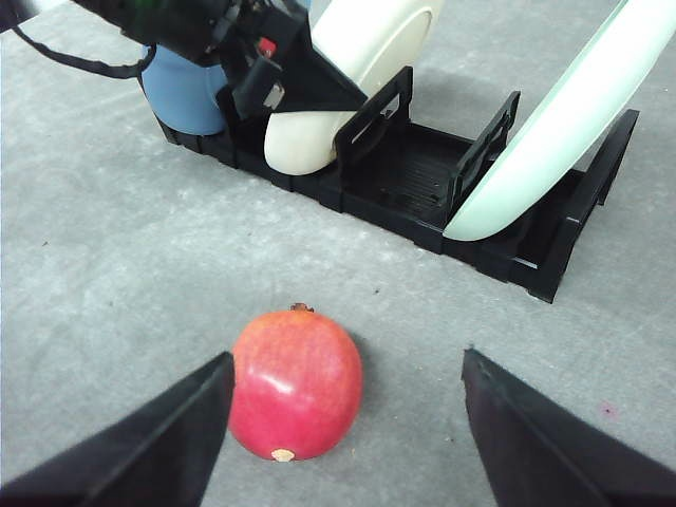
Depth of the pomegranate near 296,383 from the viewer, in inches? 9.2 inches
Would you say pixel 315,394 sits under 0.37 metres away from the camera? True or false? true
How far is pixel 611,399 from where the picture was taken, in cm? 27.7 centimetres
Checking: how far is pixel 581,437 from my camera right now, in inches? 3.2 inches
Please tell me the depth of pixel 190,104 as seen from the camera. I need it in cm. 38.8 centimetres
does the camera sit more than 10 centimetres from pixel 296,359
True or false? true
